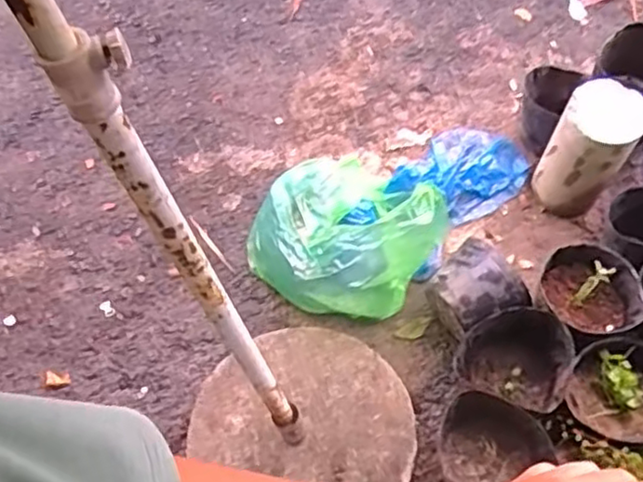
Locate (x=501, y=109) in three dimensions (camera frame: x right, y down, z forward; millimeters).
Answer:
(448, -328, 1655)

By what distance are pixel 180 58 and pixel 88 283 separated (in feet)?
2.242

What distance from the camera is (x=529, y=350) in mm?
1304

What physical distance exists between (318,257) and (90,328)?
540 mm

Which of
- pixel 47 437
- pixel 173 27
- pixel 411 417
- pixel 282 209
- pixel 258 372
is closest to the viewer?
pixel 47 437

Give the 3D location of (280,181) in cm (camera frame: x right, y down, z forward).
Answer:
(-8.7, -12.6, 143.7)

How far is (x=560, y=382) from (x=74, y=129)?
126.1 cm

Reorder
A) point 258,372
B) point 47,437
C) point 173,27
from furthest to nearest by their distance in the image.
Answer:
point 173,27 > point 258,372 > point 47,437

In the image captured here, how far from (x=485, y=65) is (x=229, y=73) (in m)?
0.669

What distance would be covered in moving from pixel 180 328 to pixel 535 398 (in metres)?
0.737

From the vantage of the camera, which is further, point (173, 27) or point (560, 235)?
point (173, 27)

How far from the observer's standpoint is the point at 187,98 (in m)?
1.754

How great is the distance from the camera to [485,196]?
1516 millimetres

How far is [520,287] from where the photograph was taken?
51.01 inches

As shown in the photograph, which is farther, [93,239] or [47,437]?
[93,239]

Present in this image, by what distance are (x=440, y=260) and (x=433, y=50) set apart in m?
0.613

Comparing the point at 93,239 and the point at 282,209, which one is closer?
the point at 282,209

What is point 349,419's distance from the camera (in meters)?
1.236

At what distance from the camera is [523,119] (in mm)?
1556

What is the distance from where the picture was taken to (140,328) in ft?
4.717

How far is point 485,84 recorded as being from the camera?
1.699 m

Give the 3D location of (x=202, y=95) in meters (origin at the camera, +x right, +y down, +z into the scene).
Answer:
(-0.310, -0.380, 1.757)

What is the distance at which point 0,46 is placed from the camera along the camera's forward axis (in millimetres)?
1808
